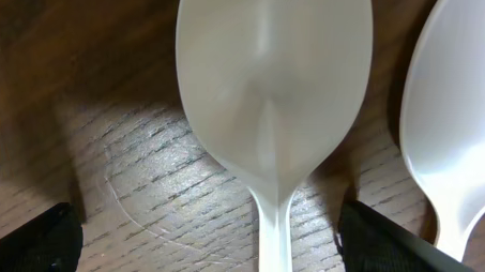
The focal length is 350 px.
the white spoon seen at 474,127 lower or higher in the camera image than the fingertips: higher
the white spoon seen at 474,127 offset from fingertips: 0.065 meters right; 0.032 meters up; 0.001 meters forward
